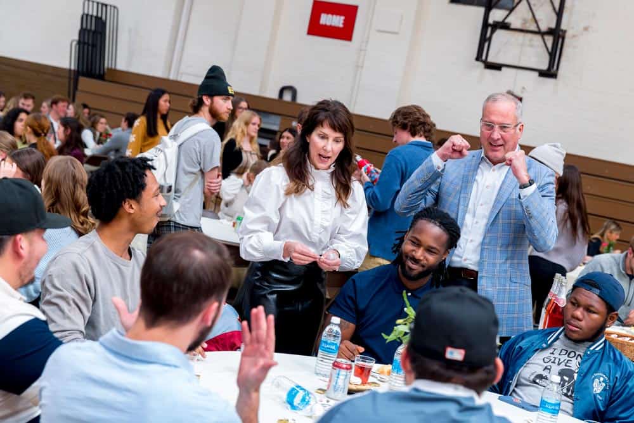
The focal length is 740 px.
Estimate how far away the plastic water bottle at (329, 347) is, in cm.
267.4
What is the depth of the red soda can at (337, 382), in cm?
240.4
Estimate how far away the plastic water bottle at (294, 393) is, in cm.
225.0
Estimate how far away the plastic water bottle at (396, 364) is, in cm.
262.9
